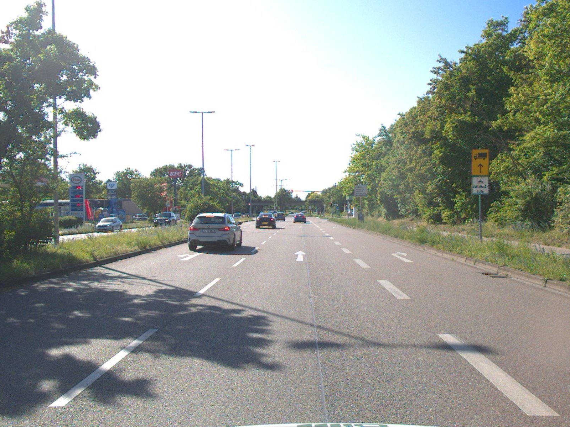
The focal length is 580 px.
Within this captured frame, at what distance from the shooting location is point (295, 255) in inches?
820

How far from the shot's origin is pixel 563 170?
23.6 meters

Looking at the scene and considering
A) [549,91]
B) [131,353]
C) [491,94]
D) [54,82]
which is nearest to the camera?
[131,353]

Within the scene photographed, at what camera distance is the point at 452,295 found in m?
10.9

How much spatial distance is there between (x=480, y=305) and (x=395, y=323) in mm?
2399

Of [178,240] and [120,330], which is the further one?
[178,240]

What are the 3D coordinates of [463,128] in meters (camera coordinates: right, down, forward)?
(11.25, -5.10, 35.68)

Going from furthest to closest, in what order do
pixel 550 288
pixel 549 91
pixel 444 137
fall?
pixel 444 137, pixel 549 91, pixel 550 288

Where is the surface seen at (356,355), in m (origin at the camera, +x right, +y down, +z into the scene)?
(0.80, 1.50, 6.37)

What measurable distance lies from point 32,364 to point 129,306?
356 cm

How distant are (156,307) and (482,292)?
627 cm

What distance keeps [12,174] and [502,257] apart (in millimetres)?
14290

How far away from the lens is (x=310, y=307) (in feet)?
31.0

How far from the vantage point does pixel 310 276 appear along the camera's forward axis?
13967 mm

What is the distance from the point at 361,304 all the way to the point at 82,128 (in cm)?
1022

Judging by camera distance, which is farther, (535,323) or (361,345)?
(535,323)

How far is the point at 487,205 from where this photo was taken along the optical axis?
35.4 meters

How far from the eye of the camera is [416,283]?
41.7ft

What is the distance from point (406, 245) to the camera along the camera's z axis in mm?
26982

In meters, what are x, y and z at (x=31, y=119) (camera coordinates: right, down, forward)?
(-6.09, -2.18, 14.17)

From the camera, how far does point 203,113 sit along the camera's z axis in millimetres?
52750

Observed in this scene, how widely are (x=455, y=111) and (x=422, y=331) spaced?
3425 centimetres

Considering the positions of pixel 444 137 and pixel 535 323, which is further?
pixel 444 137
